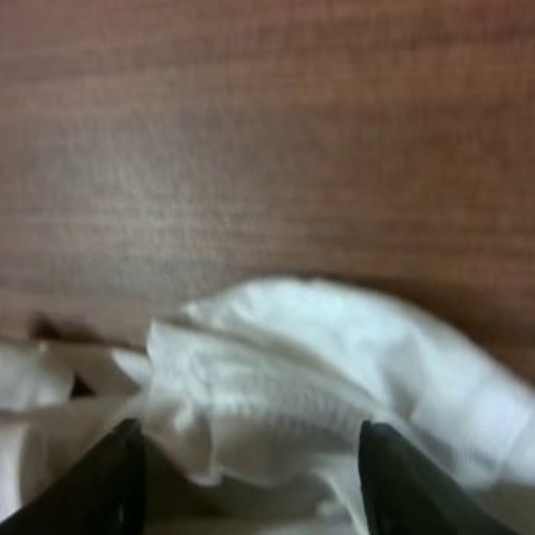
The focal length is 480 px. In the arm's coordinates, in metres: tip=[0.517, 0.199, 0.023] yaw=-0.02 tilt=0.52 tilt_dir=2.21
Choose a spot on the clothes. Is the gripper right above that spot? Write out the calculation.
Clothes: pixel (283, 370)
Where the gripper would land: (277, 426)
Error right in the image ≈ 0.000 m
Error up in the image ≈ 0.011 m
Image right, in the arm's axes = (cos(yaw), sin(yaw)) = (cos(-0.02), sin(-0.02)) = (1.000, -0.020)
Image up, in the arm's axes = (-sin(yaw), cos(yaw)) = (0.020, 1.000)
Move = error right × image right + error up × image up = 0.000 × (1.000, -0.020) + 0.011 × (0.020, 1.000) = (0.000, 0.011) m
Target = tip + move = (0.517, 0.199) + (0.000, 0.011) = (0.517, 0.210) m
Distance to move = √(0.000² + 0.011²) = 0.011 m
Lined up (within 0.02 m)? 0.011 < 0.02, so yes
